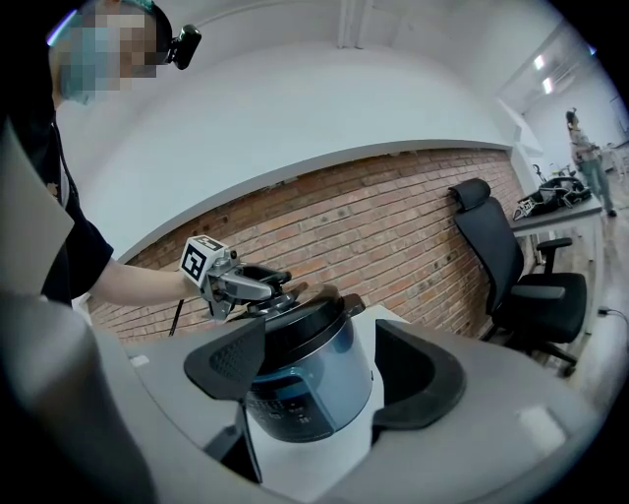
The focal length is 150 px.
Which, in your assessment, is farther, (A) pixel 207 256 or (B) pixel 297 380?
(A) pixel 207 256

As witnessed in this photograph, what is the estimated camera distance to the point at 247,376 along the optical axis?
61mm

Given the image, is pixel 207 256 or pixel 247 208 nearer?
pixel 207 256

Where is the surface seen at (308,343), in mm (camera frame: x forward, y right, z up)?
(157, -9, -110)

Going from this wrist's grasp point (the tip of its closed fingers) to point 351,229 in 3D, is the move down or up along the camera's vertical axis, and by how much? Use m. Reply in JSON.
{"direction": "up", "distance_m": 0.141}

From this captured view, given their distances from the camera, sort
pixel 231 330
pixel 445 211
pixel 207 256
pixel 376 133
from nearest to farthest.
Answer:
1. pixel 231 330
2. pixel 207 256
3. pixel 376 133
4. pixel 445 211

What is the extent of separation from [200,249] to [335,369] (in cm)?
27.6

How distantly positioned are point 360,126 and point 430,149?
1.848 feet

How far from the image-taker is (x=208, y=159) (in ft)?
1.753

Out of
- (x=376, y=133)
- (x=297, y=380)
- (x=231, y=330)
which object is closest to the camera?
(x=231, y=330)

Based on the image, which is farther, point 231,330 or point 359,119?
point 359,119

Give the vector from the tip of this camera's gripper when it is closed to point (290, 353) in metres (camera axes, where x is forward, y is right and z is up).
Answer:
(0.041, -0.022, -0.066)

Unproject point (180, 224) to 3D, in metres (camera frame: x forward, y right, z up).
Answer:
(0.584, -0.677, 0.123)

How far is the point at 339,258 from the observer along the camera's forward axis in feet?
2.105

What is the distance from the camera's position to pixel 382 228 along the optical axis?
65.9cm

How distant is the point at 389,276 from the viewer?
2.093ft

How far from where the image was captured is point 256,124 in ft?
1.830

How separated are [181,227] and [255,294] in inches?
30.46

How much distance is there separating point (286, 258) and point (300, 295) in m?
0.404

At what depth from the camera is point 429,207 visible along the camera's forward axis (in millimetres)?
676

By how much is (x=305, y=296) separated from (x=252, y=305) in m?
0.097

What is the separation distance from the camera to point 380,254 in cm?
64.7

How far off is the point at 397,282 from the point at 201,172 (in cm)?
103.1

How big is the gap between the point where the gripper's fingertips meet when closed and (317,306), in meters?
0.088

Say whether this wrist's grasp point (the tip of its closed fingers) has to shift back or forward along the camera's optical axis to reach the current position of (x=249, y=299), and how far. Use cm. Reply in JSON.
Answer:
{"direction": "forward", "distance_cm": 13.0}

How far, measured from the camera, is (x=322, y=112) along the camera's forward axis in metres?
0.573

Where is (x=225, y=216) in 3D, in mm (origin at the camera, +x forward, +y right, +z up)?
(648, -439, 162)
